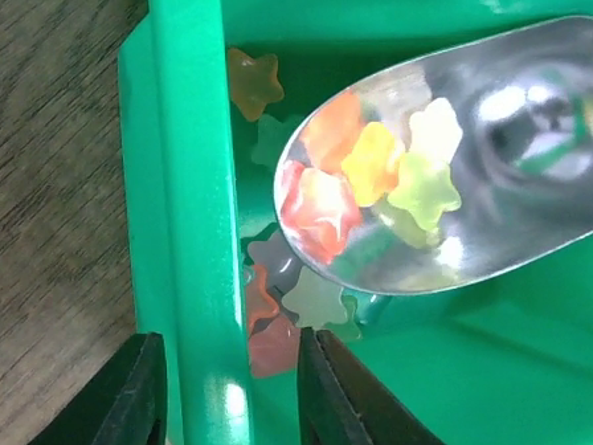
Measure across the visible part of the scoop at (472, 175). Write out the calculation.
Physical size: about 5.9 cm
Edges: (437, 53), (500, 273)
Apparent size = sqrt((500 - 437)^2 + (273 - 53)^2) = 229 px
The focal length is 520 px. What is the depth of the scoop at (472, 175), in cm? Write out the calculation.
Distance from the camera = focal length * physical size / apparent size = 520 * 5.9 / 229 = 13.4 cm
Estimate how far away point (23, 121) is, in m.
0.139
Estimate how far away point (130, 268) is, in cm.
15.1
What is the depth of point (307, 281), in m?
0.160
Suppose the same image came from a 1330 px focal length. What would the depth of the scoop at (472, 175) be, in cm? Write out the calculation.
Distance from the camera = focal length * physical size / apparent size = 1330 * 5.9 / 229 = 34.3 cm
